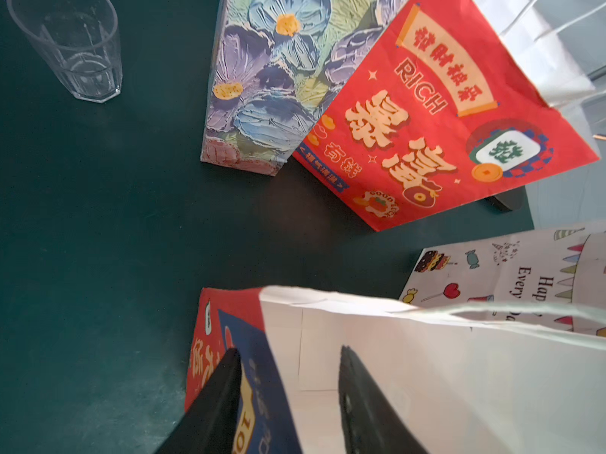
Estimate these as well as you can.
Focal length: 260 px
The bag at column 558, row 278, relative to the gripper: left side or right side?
right
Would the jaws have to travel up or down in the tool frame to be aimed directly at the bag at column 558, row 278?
down
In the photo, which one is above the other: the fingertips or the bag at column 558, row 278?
the bag at column 558, row 278
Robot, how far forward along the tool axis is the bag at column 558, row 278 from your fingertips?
roughly 0.149 m
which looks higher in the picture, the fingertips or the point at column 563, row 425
the fingertips
